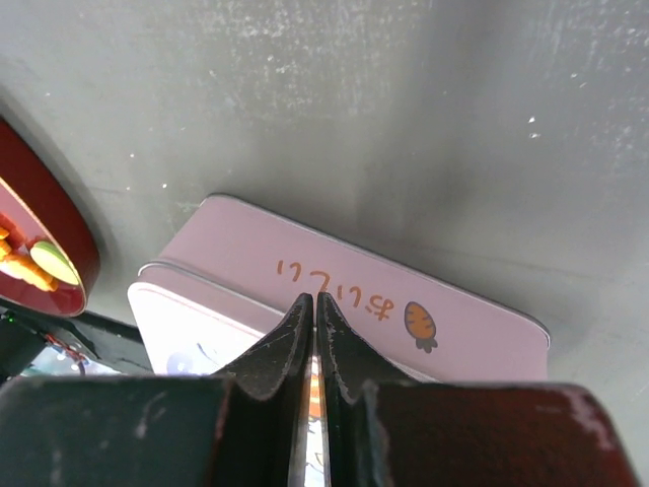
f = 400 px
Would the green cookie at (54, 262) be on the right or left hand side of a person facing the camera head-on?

right

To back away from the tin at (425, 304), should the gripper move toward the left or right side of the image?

left

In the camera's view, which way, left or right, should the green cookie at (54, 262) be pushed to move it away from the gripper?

left

